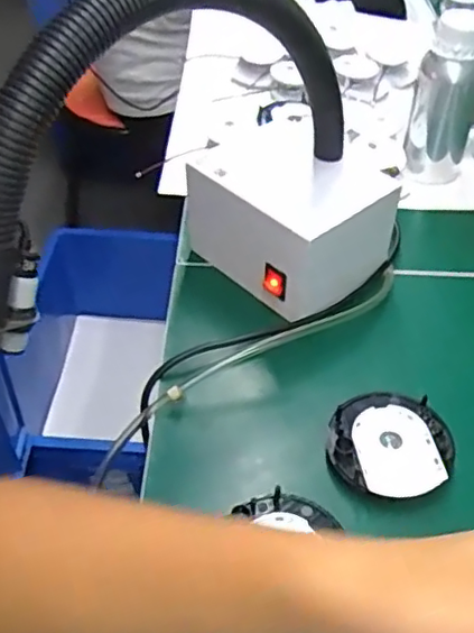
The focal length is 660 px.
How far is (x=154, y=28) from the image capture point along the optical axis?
120.4 centimetres

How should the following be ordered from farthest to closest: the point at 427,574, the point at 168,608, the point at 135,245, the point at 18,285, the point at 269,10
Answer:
the point at 135,245 → the point at 269,10 → the point at 18,285 → the point at 168,608 → the point at 427,574

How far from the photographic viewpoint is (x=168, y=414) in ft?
1.765

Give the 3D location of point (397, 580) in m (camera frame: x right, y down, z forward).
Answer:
(0.062, 0.102, 0.248)

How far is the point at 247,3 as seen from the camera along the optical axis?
0.445 metres

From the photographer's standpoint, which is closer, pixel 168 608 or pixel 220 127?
pixel 168 608

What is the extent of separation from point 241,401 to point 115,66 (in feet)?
3.054

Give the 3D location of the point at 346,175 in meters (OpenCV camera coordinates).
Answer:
(0.103, -0.130, 0.611)

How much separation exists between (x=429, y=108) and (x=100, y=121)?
33.25 inches

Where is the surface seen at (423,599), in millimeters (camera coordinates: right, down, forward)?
(70, 106, 239)

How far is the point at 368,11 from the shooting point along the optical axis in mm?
1063

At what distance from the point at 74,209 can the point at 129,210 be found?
0.481 feet

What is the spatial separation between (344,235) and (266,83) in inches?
16.88

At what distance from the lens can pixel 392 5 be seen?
1.092 meters

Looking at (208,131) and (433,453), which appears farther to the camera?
(208,131)

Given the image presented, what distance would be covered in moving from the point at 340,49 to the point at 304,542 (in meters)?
0.837

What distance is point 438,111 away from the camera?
2.374 ft

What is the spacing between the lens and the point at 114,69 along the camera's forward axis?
1282 mm

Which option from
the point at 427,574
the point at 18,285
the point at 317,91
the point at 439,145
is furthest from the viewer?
the point at 439,145

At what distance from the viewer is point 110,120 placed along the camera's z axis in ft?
4.607

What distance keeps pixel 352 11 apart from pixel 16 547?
96.1 centimetres

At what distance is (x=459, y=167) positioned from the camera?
781 millimetres
